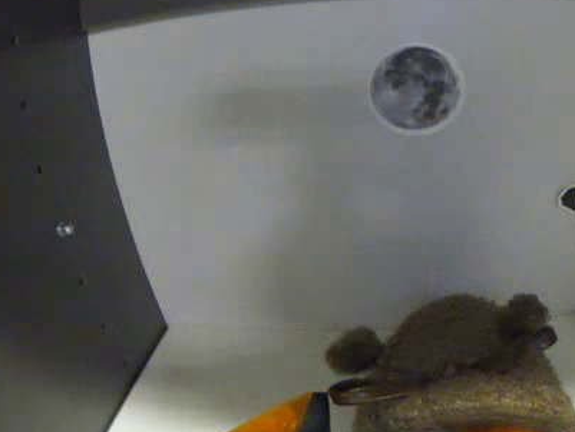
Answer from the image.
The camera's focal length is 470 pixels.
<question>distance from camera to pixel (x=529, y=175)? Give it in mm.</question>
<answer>~197 millimetres</answer>
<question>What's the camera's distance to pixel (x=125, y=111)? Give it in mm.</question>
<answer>~213 millimetres</answer>
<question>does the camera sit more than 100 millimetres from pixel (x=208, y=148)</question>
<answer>yep</answer>
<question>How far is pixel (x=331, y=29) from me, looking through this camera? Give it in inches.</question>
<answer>~6.9 inches</answer>
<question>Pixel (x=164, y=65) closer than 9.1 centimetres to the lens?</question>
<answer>nope</answer>
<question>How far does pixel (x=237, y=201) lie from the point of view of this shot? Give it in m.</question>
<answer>~0.229 metres</answer>
